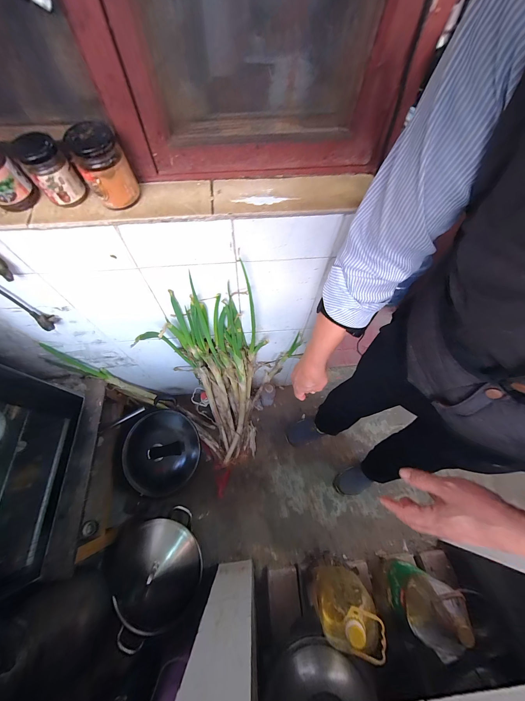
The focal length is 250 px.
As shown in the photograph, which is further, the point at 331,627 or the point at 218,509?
the point at 218,509

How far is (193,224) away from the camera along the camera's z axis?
1.367ft

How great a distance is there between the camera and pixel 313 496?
109.1 cm

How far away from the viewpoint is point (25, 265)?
45.7 cm

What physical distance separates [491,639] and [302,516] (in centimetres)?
61.0

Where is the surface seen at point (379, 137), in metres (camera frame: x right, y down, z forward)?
(0.192, -0.355, 0.402)

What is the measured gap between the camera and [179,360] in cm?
91.7

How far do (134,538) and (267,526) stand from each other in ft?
1.652

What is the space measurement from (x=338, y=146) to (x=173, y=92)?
0.891 ft

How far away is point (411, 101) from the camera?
1.201 feet

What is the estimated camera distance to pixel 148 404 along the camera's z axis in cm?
114.3

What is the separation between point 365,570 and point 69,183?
4.504 ft

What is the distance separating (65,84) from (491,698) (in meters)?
1.066

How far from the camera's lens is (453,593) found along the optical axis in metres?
0.710

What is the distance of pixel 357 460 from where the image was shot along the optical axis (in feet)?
3.716

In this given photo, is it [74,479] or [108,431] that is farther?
[108,431]

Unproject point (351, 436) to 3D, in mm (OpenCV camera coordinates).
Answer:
(415, 398, 1181)

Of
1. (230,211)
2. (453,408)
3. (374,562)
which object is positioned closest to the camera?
(453,408)

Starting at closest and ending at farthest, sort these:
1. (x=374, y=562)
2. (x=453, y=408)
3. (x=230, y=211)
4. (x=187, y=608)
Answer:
(x=453, y=408), (x=230, y=211), (x=187, y=608), (x=374, y=562)

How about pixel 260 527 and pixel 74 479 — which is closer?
pixel 74 479

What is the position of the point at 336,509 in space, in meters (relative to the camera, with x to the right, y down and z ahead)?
(0.307, 0.665, 1.066)

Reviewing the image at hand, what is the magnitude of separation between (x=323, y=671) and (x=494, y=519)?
799 mm

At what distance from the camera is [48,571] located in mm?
680
